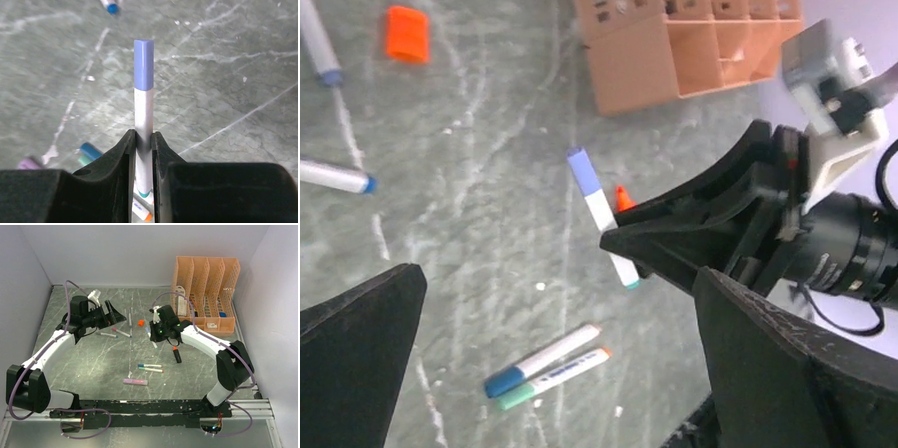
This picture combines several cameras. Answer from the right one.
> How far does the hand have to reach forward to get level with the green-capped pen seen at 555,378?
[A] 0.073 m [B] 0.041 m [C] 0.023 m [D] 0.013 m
[A] 0.073 m
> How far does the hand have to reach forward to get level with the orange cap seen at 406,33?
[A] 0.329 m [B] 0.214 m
[B] 0.214 m
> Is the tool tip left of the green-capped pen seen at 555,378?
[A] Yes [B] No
[B] No
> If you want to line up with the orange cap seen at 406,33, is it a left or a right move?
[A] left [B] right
[A] left
